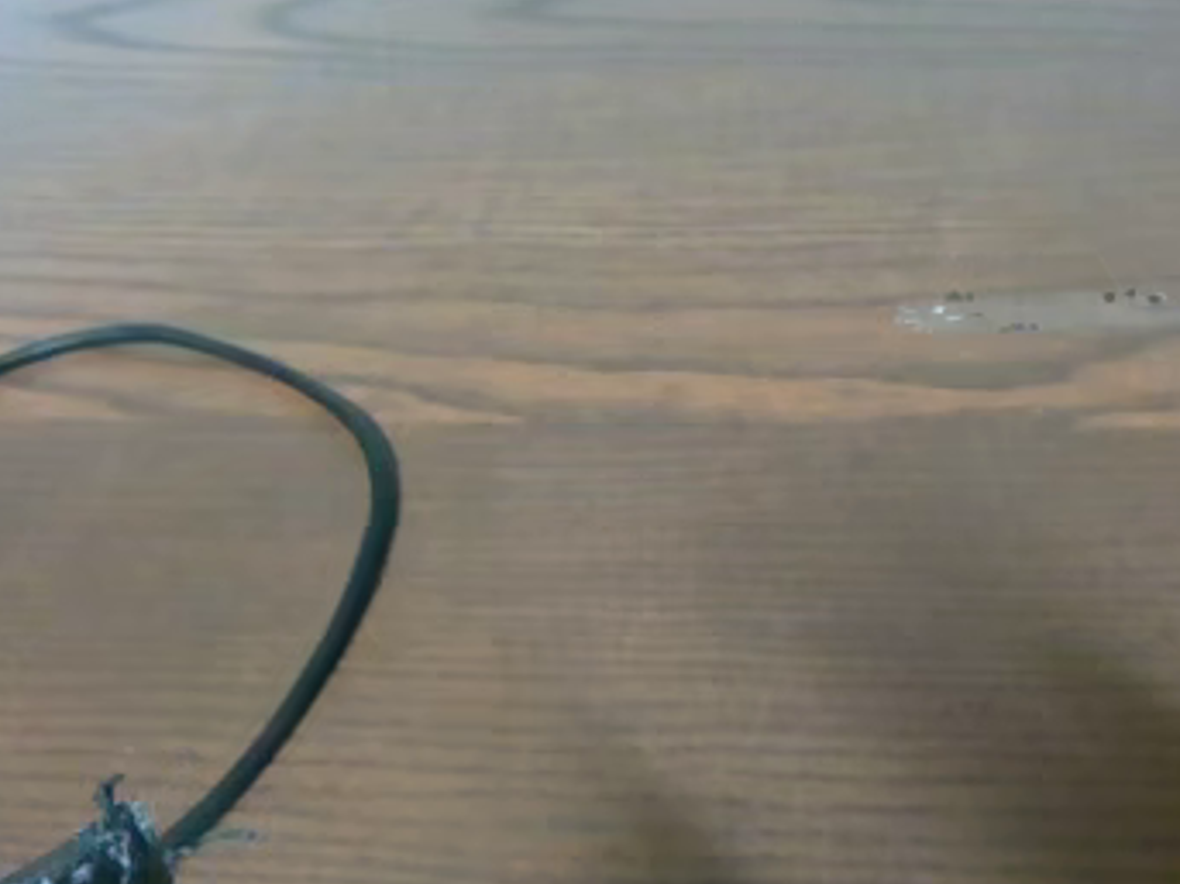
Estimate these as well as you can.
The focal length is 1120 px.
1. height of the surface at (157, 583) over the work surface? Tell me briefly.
Its height is 0.0 cm.
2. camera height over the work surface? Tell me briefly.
The camera is at 19.7 cm.
